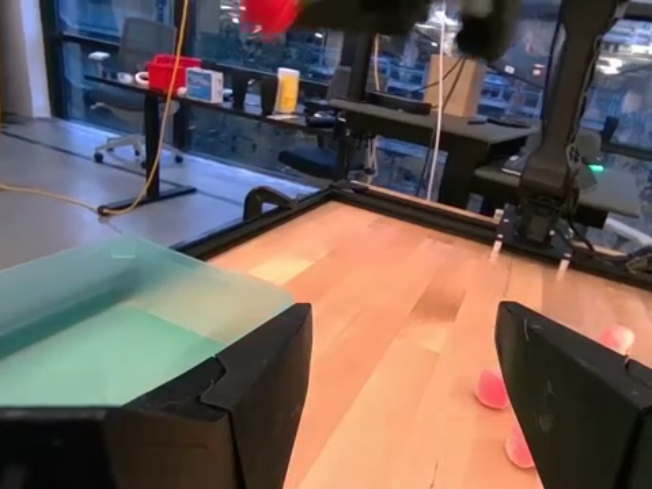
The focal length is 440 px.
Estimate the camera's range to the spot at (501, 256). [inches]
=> About 26.9 in.
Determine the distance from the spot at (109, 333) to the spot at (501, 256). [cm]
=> Roughly 55.6 cm.
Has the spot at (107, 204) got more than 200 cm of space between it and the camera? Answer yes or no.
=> Yes.
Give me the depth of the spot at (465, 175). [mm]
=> The spot at (465, 175) sits about 1044 mm away.
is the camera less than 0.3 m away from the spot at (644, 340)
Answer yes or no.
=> No.
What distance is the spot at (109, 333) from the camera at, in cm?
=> The spot at (109, 333) sits about 38.0 cm away.
